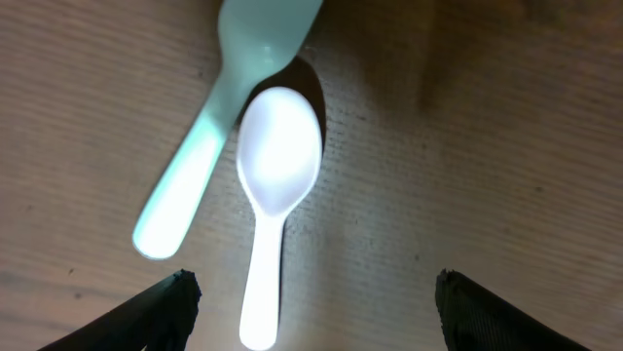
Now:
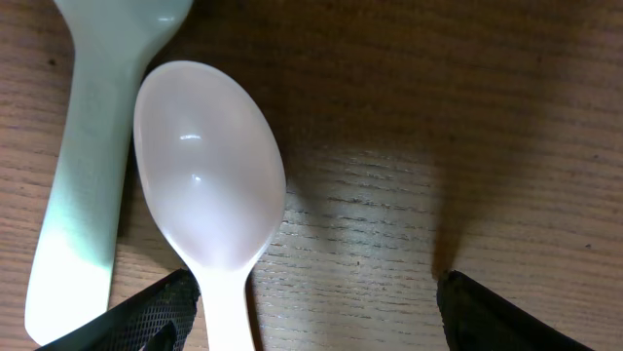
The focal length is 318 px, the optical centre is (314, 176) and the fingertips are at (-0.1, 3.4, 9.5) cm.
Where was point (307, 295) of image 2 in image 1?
[319, 241]
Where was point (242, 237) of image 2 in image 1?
[286, 193]
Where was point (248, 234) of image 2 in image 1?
[292, 190]
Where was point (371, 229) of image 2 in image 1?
[368, 199]
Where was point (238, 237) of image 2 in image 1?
[283, 192]
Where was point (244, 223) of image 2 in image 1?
[289, 183]
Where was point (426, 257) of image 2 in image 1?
[402, 224]
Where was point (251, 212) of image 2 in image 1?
[297, 176]
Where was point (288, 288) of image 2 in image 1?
[308, 234]
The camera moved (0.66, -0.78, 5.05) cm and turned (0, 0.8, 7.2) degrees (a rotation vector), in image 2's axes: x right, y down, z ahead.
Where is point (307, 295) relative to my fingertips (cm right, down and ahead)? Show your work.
Match in image 1: (319, 241)
Lens distortion: small
Corrected for the turn = (319, 241) rotated by (0, -0.8, -7.2) degrees = (323, 240)
Shift in y = 240 − 295 = -55 px
Pixels from centre = 240 − 176 = 64 px
Depth = (focal length × move down − pixels from centre × move ahead) / shift = (318 × (-0.78) − 64 × 5.05) / (-55) = (-248.04 − 323.2) / (-55) = -571.24 / (-55) = 10.4 cm
Right of the camera = (x − centre x) × depth / focal length = (307 − 314) × 10.4 / 318 = -0.2 cm
Down from the camera = (y − centre y) × depth / focal length = (295 − 176) × 10.4 / 318 = 3.9 cm
Offset = (right, down, depth) − fingertips = (-0.2, 3.9, 10.4) − (-0.1, 3.4, 9.5) = (-0.1, 0.5, 0.9) cm
Between the fingers? maybe
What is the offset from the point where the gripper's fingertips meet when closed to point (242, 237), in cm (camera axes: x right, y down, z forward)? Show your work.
Match in image 1: (286, 193)
Lens distortion: small
Corrected for the turn = (286, 193) rotated by (0, -0.8, -7.2) degrees = (284, 197)
Shift in x = 284 − 242 = 42 px
Pixels from centre = 284 − 314 = -30 px
Depth = (focal length × move right − pixels from centre × move ahead) / shift = (318 × 0.66 − (-30) × 5.05) / 42 = (209.88 − (-151.5)) / 42 = 361.38 / 42 = 8.6 cm
Right of the camera = (x − centre x) × depth / focal length = (242 − 314) × 8.6 / 318 = -1.9 cm
Down from the camera = (y − centre y) × depth / focal length = (237 − 176) × 8.6 / 318 = 1.6 cm
Offset = (right, down, depth) − fingertips = (-1.9, 1.6, 8.6) − (-0.1, 3.4, 9.5) = (-1.8, -1.8, -0.9) cm
Between the fingers? no
